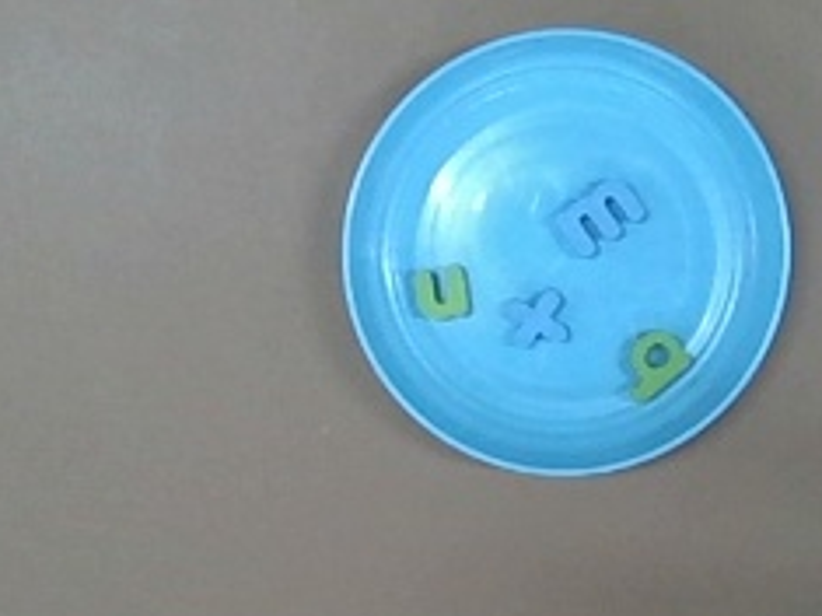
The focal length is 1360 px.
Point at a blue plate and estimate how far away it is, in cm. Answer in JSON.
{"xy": [564, 218], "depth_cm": 62.2}
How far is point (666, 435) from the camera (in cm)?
61.5
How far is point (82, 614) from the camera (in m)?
0.655
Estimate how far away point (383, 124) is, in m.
0.634
